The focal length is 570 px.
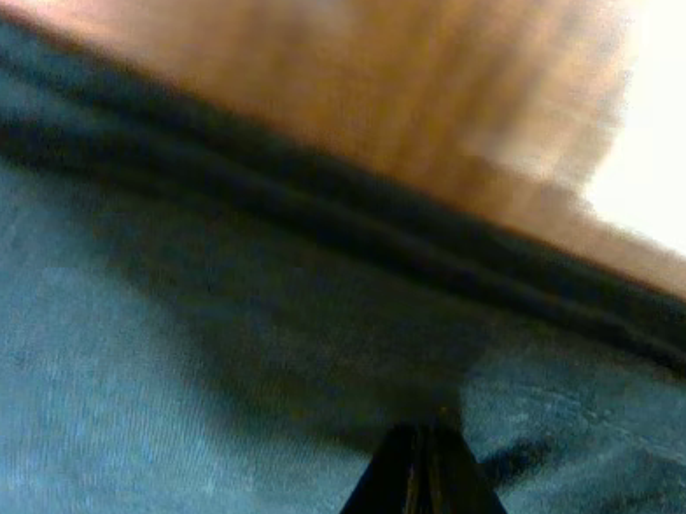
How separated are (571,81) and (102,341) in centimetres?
7.6

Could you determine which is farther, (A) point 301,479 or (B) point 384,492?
(A) point 301,479

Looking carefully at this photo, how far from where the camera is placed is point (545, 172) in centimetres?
6.4

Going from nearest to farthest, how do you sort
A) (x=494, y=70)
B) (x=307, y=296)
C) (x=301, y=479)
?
(x=494, y=70) → (x=307, y=296) → (x=301, y=479)

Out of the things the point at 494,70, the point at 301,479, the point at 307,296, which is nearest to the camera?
the point at 494,70

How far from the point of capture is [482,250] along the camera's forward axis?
2.85 inches

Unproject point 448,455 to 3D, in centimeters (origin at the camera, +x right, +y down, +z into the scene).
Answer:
(1.4, 2.7, 7.6)

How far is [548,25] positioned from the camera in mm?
55

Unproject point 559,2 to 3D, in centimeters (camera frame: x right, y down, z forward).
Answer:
(2.1, -2.5, 5.3)

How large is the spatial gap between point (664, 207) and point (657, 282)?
12 millimetres

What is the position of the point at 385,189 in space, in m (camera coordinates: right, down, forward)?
(0.005, -0.008, 0.069)

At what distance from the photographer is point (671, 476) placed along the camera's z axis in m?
0.090

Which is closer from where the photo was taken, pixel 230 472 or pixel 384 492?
pixel 384 492

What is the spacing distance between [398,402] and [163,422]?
4.0cm

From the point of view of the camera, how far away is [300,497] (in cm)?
10.5

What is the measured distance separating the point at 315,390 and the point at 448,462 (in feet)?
0.080

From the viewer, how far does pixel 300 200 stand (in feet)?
0.237

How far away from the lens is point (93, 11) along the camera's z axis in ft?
0.209

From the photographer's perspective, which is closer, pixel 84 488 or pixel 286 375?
pixel 286 375

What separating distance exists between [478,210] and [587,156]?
0.047ft

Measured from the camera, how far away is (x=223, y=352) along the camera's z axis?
0.089 metres

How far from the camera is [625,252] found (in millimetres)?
69

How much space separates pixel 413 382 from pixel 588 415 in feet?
0.091
